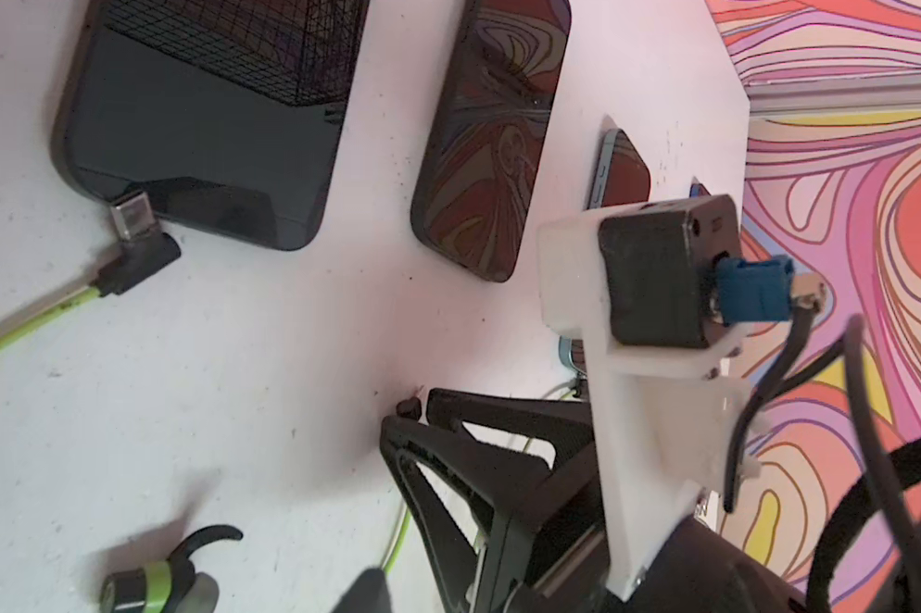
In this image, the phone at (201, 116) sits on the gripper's left.
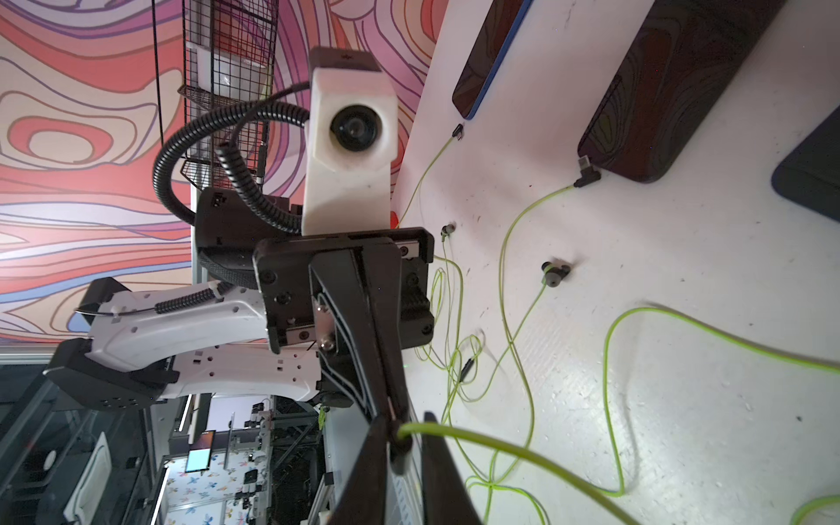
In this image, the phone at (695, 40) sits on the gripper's right.
